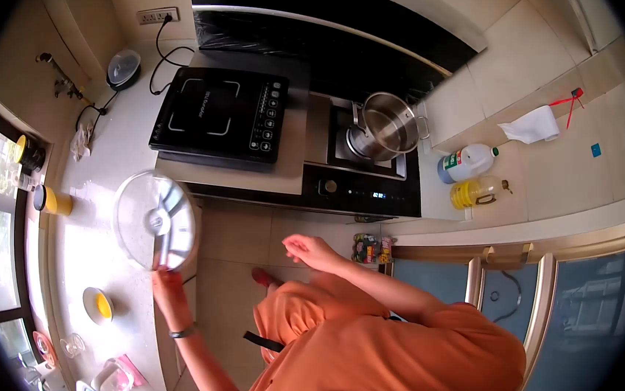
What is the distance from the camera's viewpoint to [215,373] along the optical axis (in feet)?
1.066

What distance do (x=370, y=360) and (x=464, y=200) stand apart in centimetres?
79.5

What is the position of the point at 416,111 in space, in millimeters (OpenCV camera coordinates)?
(464, -369, 886)

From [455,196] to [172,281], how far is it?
39.29 inches

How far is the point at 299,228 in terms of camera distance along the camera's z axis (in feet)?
4.919

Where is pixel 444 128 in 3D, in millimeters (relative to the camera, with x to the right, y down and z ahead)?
(514, -254, 747)

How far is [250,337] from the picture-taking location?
0.463 meters

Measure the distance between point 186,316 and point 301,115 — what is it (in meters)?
0.598

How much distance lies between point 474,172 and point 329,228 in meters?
0.996

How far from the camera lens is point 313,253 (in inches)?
18.20

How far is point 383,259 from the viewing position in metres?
1.295

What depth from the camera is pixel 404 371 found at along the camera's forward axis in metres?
0.170

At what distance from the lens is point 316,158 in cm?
72.0

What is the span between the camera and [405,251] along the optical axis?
144.1cm

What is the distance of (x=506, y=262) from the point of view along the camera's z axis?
2.198ft

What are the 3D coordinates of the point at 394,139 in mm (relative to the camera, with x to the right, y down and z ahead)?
(290, -194, 746)

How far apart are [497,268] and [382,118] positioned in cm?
80.8
